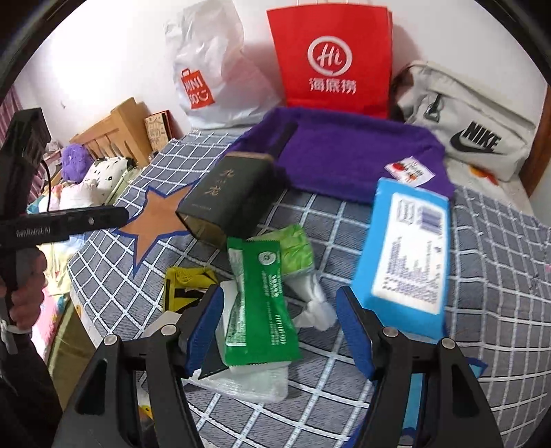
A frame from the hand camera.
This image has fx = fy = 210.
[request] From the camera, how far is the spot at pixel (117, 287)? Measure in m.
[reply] The camera is 0.247 m from the spot at pixel (117, 287).
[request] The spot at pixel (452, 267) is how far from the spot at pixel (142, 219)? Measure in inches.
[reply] Roughly 18.8 in in a straight line.
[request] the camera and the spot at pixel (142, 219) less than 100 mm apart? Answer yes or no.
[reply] No.
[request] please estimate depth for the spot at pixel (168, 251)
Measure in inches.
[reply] About 10.6 in.
